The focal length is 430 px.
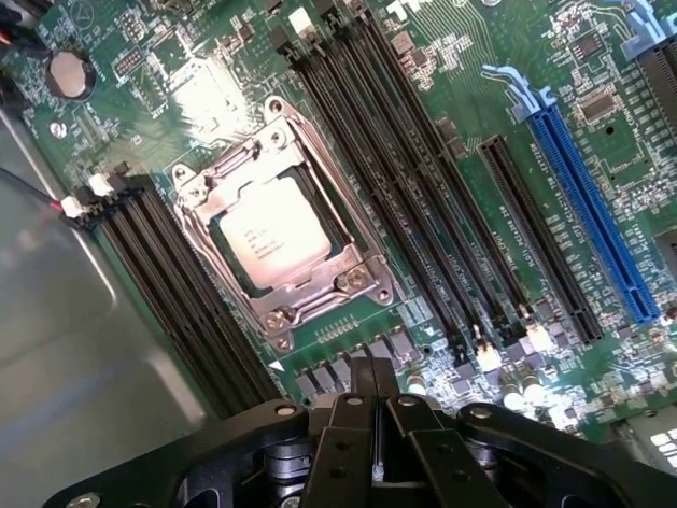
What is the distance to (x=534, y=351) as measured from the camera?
0.163 meters

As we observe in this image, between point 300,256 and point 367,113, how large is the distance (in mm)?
66

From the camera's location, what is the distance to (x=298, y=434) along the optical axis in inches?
4.05

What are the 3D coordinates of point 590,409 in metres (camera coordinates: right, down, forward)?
(0.109, 0.067, 0.180)

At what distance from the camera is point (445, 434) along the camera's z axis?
0.092 m

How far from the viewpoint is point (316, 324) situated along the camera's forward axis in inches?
7.85

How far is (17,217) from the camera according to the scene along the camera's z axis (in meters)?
0.189

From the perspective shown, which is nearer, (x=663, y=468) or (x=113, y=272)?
(x=663, y=468)

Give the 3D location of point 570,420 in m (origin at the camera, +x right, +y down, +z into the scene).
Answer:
(0.102, 0.073, 0.183)

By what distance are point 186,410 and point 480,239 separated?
0.566ft

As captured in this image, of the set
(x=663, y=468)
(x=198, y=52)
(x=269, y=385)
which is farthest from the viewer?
(x=269, y=385)

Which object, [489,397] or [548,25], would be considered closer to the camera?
[548,25]

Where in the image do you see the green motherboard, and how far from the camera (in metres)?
(446, 115), 0.168 metres

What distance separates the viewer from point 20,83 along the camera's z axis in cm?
20.9

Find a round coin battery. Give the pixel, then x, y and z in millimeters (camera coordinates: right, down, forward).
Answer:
[70,74], at (-125, -83, 196)

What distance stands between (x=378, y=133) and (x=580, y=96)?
76mm

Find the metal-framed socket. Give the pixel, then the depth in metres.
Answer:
[282,225], 0.185 metres

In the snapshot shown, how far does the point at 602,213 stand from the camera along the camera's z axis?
0.503ft

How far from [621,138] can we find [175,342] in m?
0.218

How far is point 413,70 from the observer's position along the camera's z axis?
16.8 centimetres
